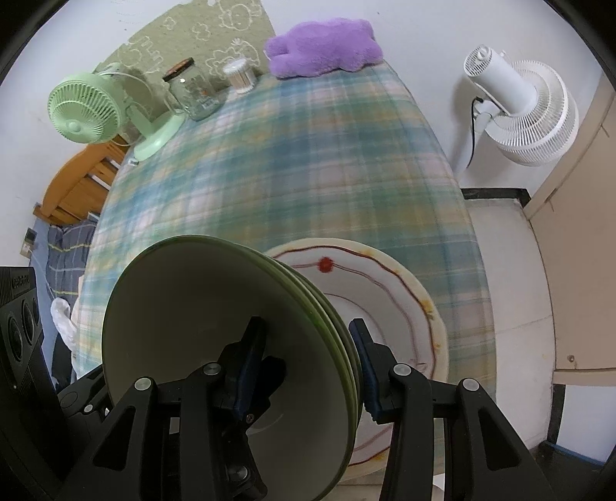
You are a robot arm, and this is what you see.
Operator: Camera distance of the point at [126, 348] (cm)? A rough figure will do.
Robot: Approximately 10 cm
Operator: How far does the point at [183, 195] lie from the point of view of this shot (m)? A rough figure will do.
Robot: Approximately 0.33 m
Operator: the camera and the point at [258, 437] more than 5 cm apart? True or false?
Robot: True
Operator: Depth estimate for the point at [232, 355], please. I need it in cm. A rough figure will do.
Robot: Approximately 9 cm
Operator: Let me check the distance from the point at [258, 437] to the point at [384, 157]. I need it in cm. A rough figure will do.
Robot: Approximately 30 cm
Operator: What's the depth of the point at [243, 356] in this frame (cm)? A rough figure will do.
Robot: Approximately 8 cm
